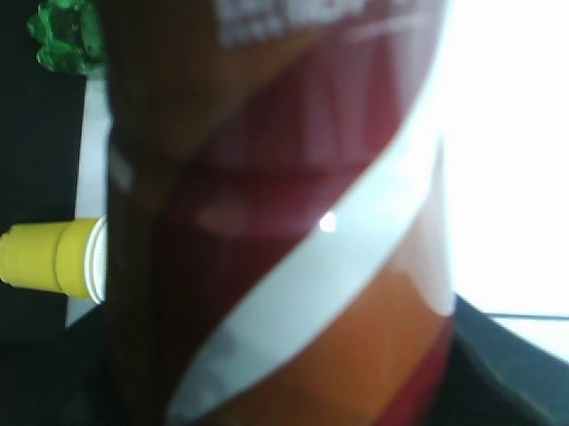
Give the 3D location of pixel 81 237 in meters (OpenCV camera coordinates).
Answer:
(-0.159, 0.032, 0.341)

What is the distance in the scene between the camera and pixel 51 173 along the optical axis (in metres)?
0.416

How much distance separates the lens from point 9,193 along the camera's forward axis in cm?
36.7

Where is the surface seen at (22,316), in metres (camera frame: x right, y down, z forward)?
(-0.226, 0.103, 0.377)

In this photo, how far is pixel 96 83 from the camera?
0.475 metres

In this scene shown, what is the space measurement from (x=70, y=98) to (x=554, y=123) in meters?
0.478

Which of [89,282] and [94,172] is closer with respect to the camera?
[89,282]

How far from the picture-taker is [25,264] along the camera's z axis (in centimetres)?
35.2

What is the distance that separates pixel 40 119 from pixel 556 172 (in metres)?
0.486

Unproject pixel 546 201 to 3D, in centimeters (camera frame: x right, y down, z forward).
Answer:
(24.8, 0.4, 42.0)

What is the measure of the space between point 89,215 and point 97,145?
0.074 meters

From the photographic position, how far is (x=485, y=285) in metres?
0.431

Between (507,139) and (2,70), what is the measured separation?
46.6 centimetres

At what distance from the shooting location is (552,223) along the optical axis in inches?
16.37

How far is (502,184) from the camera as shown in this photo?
1.444 feet

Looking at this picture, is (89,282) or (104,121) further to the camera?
(104,121)

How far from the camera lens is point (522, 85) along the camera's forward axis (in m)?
0.442

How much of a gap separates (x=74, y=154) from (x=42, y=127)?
4.9 centimetres

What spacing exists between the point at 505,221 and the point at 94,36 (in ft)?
1.383

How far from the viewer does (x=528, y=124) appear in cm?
43.6
